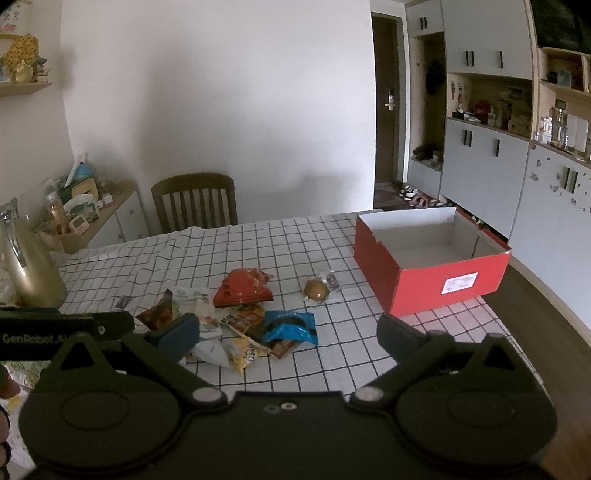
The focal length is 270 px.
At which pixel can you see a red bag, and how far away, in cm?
(242, 289), 47.3 cm

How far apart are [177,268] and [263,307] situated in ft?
0.86

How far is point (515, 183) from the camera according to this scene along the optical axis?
1.48m

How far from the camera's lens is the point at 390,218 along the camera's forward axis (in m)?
0.58

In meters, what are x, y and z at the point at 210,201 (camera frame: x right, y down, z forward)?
(-0.389, -0.248, 1.307)

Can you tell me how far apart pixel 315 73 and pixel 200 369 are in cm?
131.1

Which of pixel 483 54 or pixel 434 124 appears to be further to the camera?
pixel 434 124

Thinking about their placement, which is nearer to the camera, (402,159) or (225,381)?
(225,381)

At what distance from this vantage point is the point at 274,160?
4.372ft

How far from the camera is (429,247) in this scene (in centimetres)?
62.9

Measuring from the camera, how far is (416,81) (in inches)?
94.70

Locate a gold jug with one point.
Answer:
(31, 270)

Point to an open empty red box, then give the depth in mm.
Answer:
(432, 281), 413 mm

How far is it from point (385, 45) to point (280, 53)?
7.234ft

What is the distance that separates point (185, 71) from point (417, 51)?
2639 mm

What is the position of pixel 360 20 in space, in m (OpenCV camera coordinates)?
(0.359, -1.174, 0.990)

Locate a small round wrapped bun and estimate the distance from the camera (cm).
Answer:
[317, 289], 49.9 cm

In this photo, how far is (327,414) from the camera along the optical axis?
0.166 ft

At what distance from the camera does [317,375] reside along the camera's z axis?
1.213 ft

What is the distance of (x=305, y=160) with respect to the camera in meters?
1.36

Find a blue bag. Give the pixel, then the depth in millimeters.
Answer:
(292, 325), 398 millimeters
